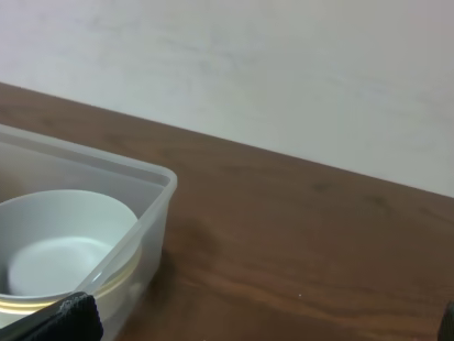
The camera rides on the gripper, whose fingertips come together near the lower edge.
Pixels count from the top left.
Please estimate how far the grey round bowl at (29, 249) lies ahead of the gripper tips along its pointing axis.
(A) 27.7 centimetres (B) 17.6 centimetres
B

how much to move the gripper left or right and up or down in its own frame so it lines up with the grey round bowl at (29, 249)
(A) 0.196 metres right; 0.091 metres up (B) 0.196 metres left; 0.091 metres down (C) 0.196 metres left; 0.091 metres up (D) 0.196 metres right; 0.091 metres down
B

